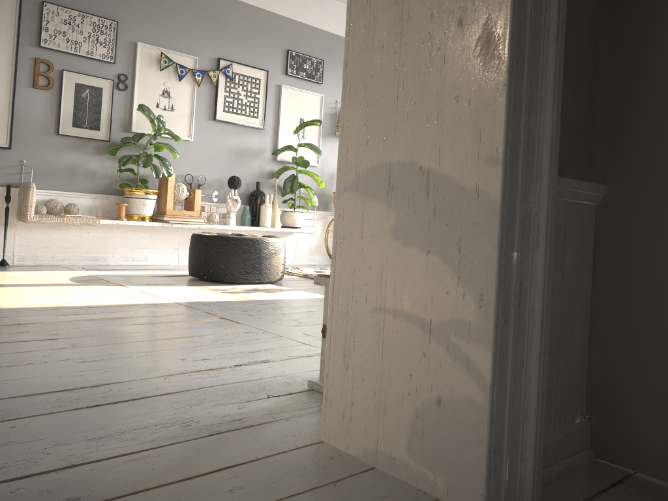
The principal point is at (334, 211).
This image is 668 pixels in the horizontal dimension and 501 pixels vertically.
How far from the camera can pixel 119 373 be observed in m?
1.69

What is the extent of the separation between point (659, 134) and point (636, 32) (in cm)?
23

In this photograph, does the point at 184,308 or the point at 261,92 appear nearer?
the point at 184,308

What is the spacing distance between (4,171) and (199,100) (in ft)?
5.89

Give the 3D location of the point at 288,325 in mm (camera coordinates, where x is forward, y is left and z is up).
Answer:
(2627, 206, -520)

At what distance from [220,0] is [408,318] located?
5169 millimetres

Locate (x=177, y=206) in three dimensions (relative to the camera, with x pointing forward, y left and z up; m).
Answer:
(5.34, 1.45, 0.04)

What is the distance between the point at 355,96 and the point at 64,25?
424 centimetres

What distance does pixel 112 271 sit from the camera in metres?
4.43

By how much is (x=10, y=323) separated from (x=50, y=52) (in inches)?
120

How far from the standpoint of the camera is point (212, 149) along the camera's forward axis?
557 centimetres

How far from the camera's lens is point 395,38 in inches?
46.1

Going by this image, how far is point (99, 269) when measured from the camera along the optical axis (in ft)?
14.8

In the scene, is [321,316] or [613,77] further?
[321,316]

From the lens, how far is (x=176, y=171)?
5336 mm

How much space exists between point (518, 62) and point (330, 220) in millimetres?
5629

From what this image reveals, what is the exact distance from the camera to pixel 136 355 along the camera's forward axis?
1909mm

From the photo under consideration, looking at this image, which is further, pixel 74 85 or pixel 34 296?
pixel 74 85

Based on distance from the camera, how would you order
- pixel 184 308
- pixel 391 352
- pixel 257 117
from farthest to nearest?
pixel 257 117
pixel 184 308
pixel 391 352

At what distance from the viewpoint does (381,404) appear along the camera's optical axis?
3.74 ft

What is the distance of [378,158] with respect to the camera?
1.19 m

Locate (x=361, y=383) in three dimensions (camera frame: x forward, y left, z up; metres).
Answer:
(1.19, -0.06, -0.35)

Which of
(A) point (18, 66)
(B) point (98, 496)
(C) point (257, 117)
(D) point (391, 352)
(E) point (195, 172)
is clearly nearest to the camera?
(B) point (98, 496)
